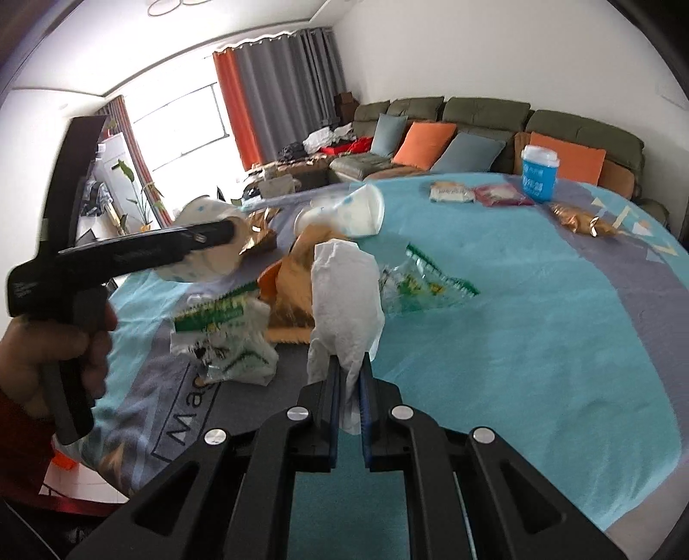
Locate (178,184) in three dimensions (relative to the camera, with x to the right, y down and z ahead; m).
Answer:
(-2.849, -1.936, 3.502)

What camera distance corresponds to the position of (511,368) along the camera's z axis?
4.97 inches

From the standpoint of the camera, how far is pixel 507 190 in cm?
30.7

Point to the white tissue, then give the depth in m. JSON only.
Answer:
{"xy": [345, 297], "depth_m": 0.113}

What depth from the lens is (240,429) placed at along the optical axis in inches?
5.13

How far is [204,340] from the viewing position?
0.419 ft

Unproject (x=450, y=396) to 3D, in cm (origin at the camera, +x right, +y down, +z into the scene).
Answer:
(5.4, 5.1, 12.5)

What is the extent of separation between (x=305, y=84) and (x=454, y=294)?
156.06 inches

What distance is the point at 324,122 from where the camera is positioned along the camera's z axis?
3.062 m

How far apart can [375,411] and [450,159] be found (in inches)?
65.59

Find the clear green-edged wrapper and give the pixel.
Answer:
[426, 284]

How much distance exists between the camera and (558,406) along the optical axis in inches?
3.92

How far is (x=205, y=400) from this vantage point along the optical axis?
0.148 metres

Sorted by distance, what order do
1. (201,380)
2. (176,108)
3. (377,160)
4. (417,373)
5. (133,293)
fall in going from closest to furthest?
(417,373), (201,380), (133,293), (377,160), (176,108)

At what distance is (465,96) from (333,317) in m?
2.197

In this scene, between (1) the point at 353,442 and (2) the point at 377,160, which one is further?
(2) the point at 377,160

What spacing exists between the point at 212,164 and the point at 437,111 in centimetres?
374.4

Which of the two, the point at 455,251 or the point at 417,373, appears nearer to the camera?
the point at 417,373

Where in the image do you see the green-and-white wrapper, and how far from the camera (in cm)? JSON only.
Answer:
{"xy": [224, 332], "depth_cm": 12.9}

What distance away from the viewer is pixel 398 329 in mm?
167
